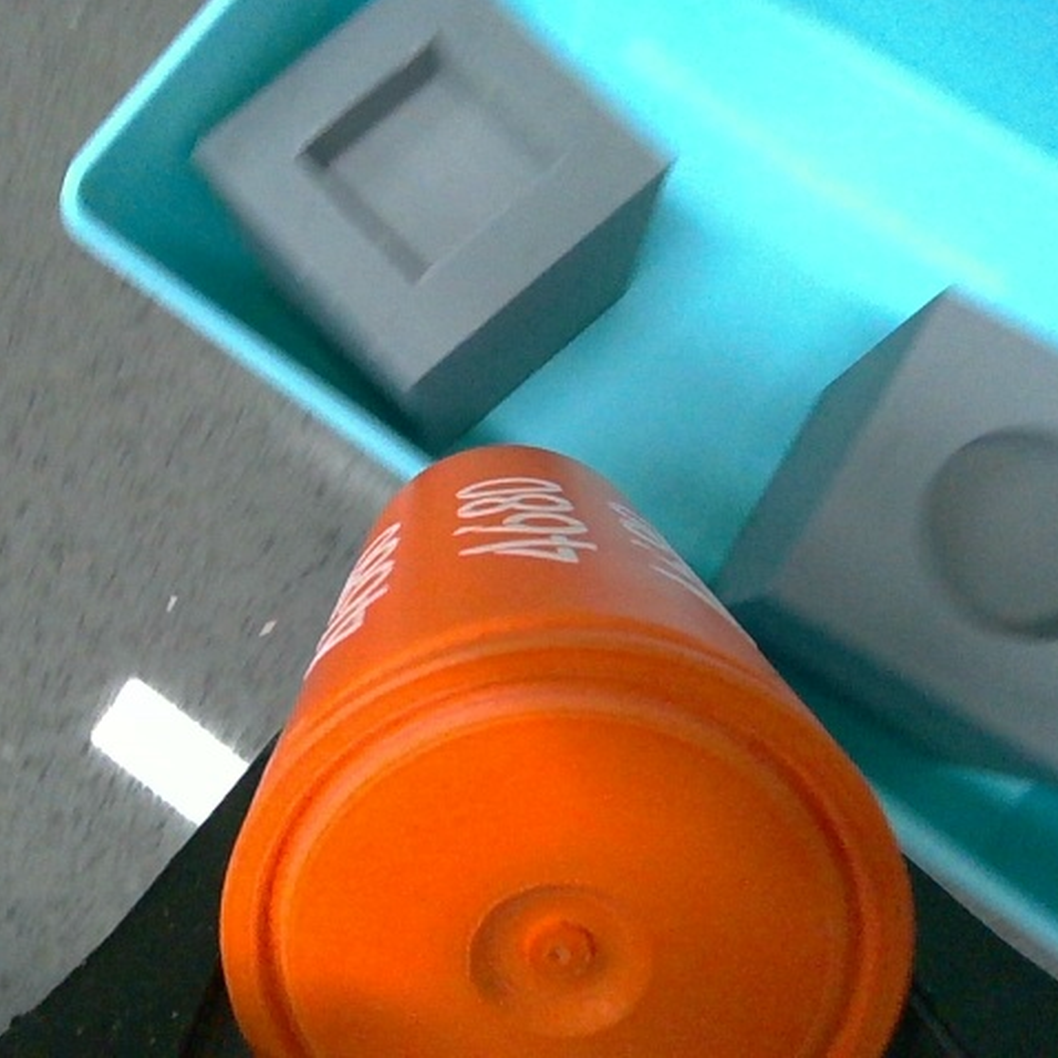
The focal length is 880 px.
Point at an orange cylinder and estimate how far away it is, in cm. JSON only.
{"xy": [574, 882], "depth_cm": 5.8}
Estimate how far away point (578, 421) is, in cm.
29.4
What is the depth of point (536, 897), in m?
0.058
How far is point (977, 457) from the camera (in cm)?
20.8
